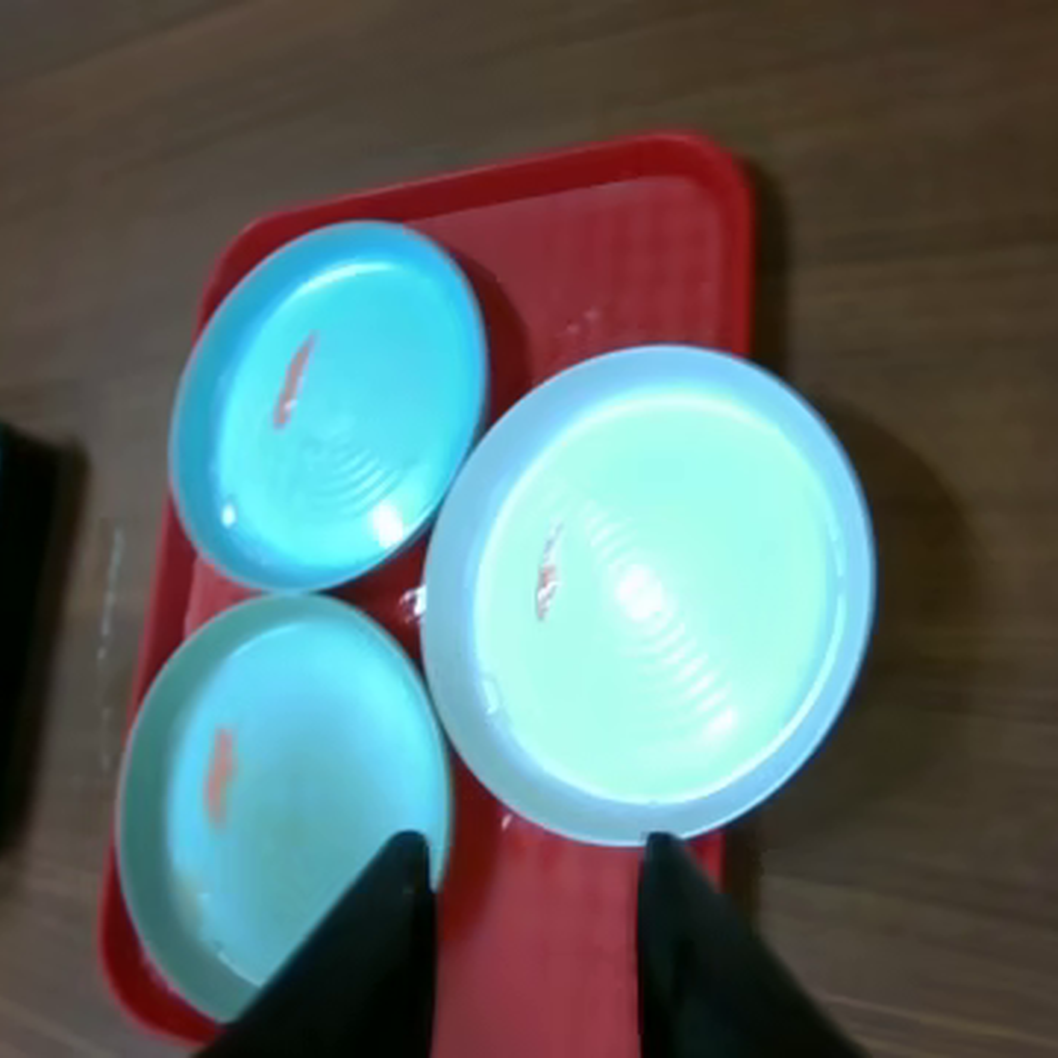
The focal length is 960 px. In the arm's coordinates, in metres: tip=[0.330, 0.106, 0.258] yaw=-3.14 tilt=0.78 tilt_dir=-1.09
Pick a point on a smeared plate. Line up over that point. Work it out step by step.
Smeared plate: at (645, 630)
Going straight down, the gripper lands at: (858, 801)
Gap right in the picture ≈ -0.075 m
Gap up in the picture ≈ 0.063 m
Picture right, in the arm's axes = (cos(yaw), sin(yaw)) = (cos(-3.14), sin(-3.14)) = (-1.000, -0.002)
Picture up, in the arm's axes = (-sin(yaw), cos(yaw)) = (0.002, -1.000)
Move = gap right · picture right + gap up · picture up = -0.075 · (-1.000, -0.002) + 0.063 · (0.002, -1.000) = (0.075, -0.063) m
Target = tip + move = (0.330, 0.106) + (0.075, -0.063) = (0.405, 0.043) m
Distance to move = √(0.075² + (-0.063)²) = 0.098 m
Lined up to begin with (within 0.02 m)? 0.098 ≥ 0.02, so no
